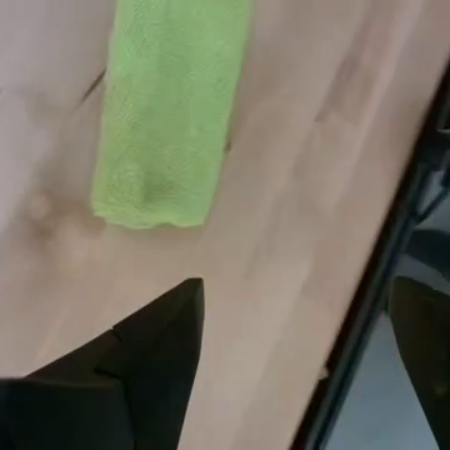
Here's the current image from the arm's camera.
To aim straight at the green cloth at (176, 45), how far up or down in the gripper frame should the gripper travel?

7.6 centimeters up

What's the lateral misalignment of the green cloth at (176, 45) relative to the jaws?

5.9 centimeters left

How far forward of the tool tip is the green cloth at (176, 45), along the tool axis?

16.5 centimeters

